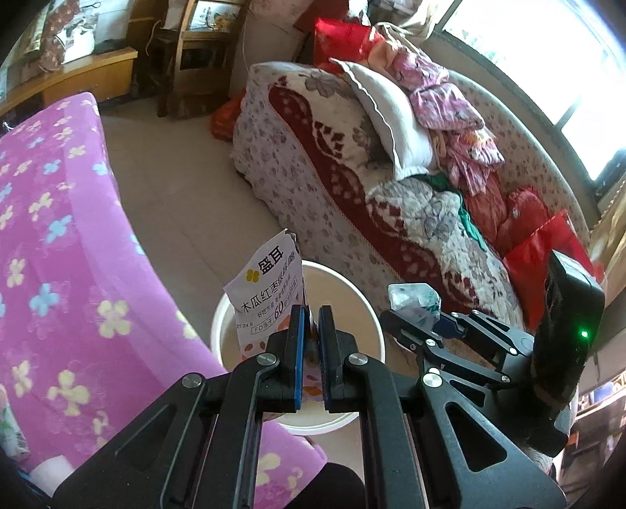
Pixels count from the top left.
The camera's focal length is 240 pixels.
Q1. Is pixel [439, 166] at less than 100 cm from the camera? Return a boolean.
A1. true

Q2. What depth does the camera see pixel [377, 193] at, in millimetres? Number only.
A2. 555

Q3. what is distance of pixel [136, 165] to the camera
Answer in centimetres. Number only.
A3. 77.7

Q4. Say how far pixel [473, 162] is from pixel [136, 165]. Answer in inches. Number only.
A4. 52.1

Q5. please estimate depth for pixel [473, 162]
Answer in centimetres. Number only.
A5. 65.8

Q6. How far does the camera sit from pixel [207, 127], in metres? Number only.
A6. 1.079

